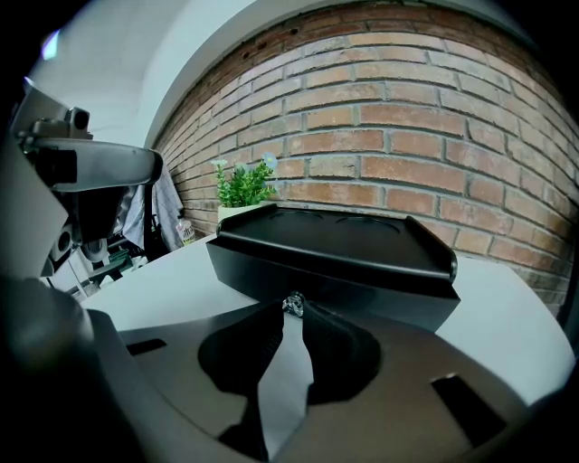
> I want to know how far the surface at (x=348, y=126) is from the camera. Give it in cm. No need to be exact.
25 centimetres
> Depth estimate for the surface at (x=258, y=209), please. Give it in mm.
228 millimetres
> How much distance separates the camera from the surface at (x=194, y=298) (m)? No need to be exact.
0.15 metres
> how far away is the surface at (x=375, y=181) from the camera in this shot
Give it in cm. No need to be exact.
26 centimetres
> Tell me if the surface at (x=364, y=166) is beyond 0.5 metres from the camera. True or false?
false
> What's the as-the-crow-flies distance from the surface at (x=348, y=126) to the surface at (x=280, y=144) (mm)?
188 millimetres
